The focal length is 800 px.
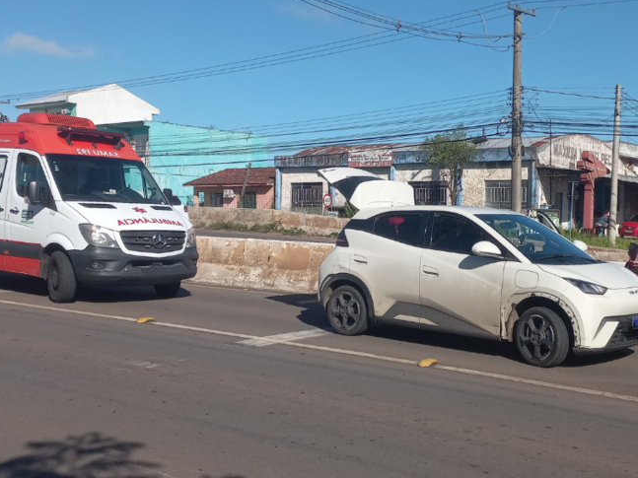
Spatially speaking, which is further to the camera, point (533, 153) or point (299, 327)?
point (533, 153)

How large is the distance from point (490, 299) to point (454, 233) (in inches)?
37.9

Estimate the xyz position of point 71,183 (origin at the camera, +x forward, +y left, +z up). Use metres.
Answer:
(12.66, 3.77, 0.84)

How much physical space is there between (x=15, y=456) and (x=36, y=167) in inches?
318

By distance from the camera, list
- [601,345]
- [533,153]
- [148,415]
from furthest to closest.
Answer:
[533,153] > [601,345] > [148,415]

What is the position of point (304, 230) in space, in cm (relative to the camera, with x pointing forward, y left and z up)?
(3958, 70, 43)

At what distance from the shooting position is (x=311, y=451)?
18.0 ft

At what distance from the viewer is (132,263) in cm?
1213

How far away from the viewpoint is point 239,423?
617cm

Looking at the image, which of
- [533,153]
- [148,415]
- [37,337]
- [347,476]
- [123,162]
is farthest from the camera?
[533,153]

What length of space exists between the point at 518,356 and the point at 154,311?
5.72 metres

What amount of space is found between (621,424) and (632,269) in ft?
14.2

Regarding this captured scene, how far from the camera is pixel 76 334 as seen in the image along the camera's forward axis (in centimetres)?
999

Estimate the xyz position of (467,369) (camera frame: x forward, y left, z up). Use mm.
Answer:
(8069, -1517, -1327)

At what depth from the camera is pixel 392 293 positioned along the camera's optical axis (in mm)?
9392

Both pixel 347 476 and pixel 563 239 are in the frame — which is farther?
pixel 563 239

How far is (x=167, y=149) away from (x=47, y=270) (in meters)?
48.9

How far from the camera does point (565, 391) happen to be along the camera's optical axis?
23.4 feet

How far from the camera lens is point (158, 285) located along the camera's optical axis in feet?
43.1

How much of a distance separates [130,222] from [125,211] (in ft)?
0.92

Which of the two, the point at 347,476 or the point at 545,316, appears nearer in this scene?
the point at 347,476

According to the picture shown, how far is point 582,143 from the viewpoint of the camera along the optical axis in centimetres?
4358

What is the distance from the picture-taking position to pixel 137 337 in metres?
9.81
